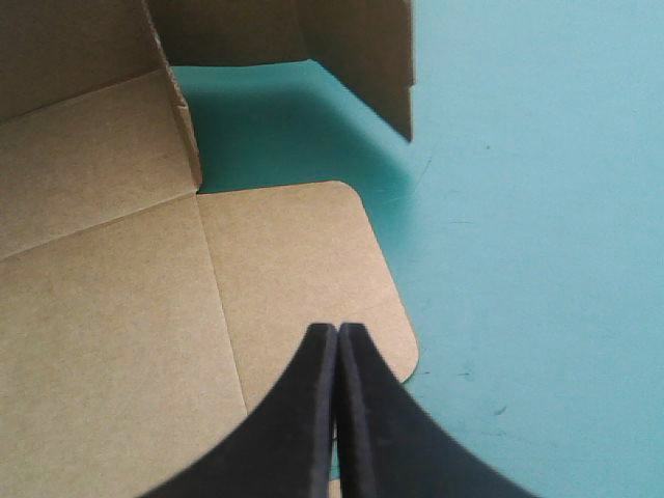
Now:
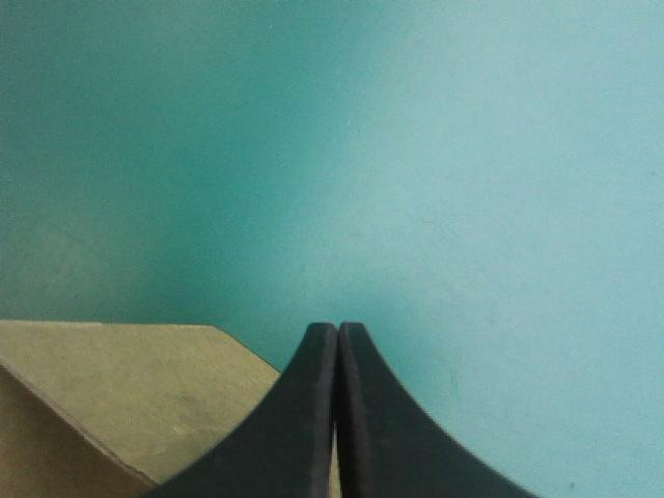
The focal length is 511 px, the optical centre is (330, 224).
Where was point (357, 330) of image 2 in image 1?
on the gripper
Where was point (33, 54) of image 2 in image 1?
out of view
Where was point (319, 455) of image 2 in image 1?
on the gripper
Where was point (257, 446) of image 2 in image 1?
on the gripper
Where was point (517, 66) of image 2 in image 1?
out of view
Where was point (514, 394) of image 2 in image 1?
[431, 98]
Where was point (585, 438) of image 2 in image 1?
[492, 111]
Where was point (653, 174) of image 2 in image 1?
out of view
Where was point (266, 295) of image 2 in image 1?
[233, 82]
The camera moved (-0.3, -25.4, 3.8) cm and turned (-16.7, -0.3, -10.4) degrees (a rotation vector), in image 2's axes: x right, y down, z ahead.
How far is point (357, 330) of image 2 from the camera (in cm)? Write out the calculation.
Match in image 1: it moves with the camera, so can't triangulate
Depth by eye: about 11.5 cm
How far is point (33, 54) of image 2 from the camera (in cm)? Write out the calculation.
Match in image 1: out of view, so can't triangulate
Depth by eye: about 32.0 cm
